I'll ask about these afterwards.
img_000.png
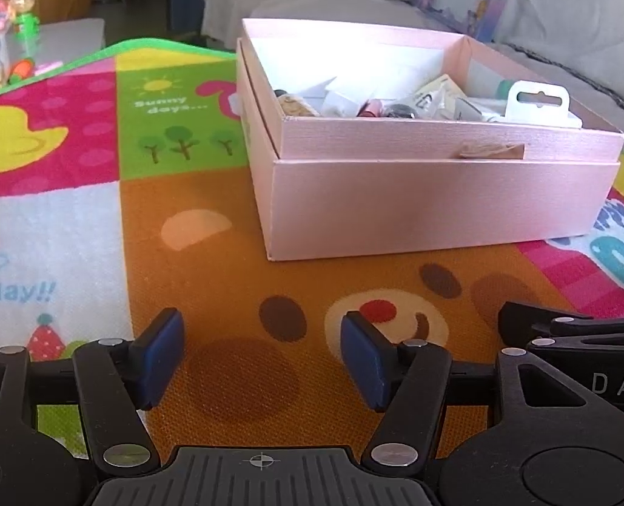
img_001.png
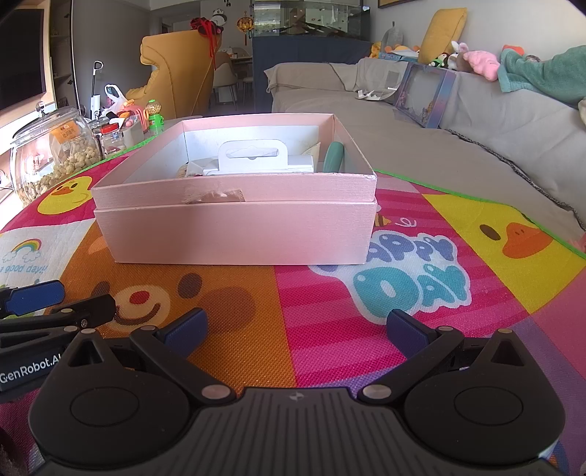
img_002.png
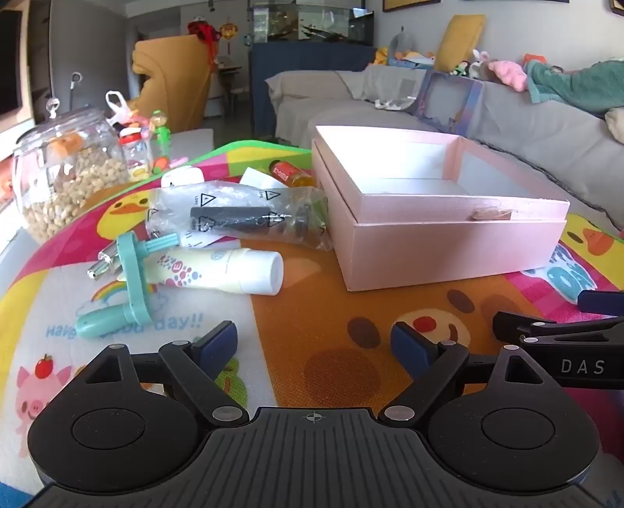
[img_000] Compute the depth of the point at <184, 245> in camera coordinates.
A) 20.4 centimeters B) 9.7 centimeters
A
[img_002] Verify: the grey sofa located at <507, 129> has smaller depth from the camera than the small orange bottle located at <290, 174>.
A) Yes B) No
B
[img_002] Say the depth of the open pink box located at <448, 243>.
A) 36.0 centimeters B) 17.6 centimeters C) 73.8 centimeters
B
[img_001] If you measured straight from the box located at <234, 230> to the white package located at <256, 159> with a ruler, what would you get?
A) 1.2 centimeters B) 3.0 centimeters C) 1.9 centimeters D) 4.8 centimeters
D
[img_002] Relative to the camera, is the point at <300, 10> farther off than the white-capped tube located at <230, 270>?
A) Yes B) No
A
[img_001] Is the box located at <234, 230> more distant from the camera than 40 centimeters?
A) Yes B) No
B
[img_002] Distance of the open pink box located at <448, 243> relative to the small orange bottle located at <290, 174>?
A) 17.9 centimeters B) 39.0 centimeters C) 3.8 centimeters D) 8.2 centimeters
A
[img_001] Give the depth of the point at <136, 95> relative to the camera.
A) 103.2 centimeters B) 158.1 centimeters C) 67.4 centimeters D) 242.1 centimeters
B
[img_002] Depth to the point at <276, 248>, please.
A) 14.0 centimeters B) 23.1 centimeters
B
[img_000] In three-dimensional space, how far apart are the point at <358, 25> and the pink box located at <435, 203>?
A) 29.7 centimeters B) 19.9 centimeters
B
